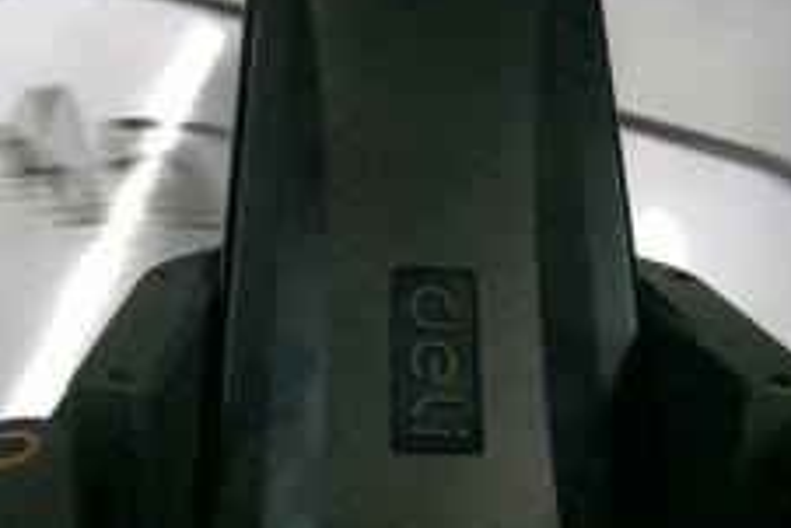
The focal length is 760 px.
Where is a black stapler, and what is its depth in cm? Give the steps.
Location: (418, 330)
Edge pixels: (225, 300), (635, 300)
Span in the image = 635 - 225 = 410 px
Actual span ≈ 4.3 cm
Depth = focal length × actual span / span in the image = 760 × 4.3 / 410 = 8.0 cm
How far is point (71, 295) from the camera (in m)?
0.116
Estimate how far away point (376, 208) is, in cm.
8.3
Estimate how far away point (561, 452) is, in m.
0.074
